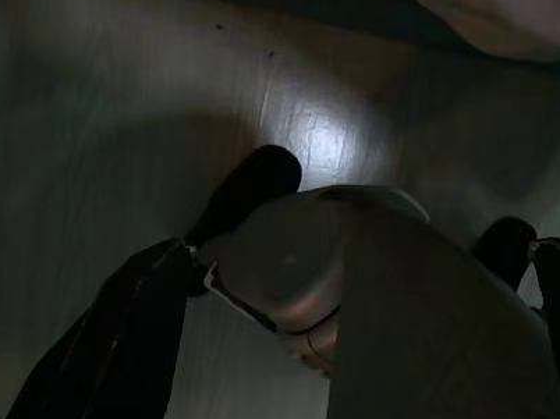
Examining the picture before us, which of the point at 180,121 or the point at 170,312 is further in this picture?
the point at 180,121

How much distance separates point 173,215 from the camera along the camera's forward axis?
23.47 inches

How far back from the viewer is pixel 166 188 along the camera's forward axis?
592 mm

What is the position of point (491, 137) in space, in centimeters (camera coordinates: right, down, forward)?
(23.4, -8.0, 61.3)

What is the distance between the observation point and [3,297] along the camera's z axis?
1.955 ft

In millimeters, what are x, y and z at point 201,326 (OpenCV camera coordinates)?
(-84, 127, 626)

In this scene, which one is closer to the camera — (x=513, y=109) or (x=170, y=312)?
(x=170, y=312)

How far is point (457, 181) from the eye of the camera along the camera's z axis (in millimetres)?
619

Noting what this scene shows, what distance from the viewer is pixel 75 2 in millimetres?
556

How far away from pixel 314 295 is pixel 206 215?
33.0 centimetres

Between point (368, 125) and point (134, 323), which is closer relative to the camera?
point (134, 323)

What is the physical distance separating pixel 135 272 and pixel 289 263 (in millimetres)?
205

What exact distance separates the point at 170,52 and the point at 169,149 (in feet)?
0.317

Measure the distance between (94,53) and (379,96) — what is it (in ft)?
0.955

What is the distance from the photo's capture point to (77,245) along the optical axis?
0.596 meters

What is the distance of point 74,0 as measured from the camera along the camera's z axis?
0.557 meters

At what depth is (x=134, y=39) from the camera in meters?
0.565

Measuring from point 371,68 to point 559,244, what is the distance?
515 millimetres

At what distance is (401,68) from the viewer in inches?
23.44

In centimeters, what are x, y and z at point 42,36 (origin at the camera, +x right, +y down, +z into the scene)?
(-22.7, -16.6, 56.0)

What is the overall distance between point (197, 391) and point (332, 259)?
16.48 inches
